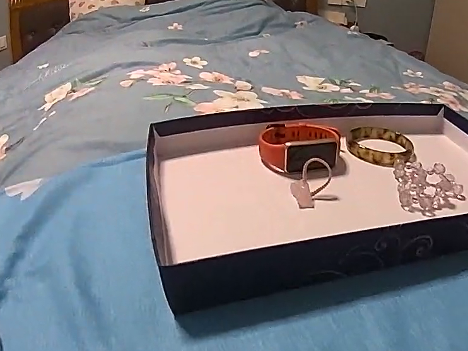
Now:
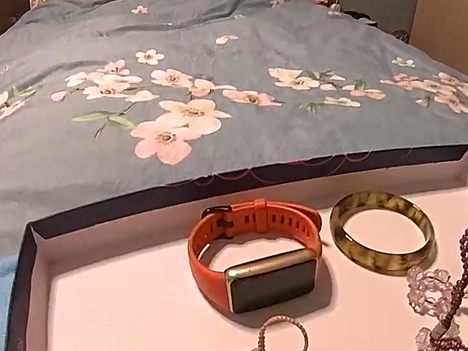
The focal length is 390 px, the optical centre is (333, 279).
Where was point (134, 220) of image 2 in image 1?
[221, 130]
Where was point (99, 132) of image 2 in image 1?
[167, 107]
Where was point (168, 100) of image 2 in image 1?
[219, 90]
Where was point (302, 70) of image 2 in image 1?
[325, 78]
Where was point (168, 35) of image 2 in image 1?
[207, 47]
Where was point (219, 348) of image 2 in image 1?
[275, 188]
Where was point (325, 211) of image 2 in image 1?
[342, 138]
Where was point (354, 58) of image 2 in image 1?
[371, 70]
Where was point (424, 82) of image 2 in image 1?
[430, 88]
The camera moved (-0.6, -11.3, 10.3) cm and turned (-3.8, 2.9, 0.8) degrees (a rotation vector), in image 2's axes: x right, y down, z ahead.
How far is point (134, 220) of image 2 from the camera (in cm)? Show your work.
In image 1: (221, 130)
Lens distortion: too large to triangulate
Estimated depth ≈ 18.7 cm
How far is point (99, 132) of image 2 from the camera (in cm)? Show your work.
In image 1: (167, 107)
Lens distortion: too large to triangulate
Estimated depth ≈ 35.7 cm
